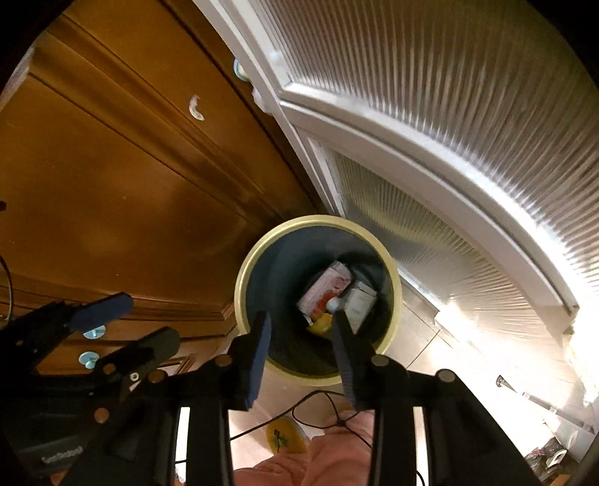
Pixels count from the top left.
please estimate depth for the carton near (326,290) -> 441 mm.
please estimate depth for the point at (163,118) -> 141 mm.
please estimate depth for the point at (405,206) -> 176 mm.
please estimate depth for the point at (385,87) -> 86 mm.
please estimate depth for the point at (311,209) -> 417 mm.
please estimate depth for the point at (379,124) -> 106 mm.
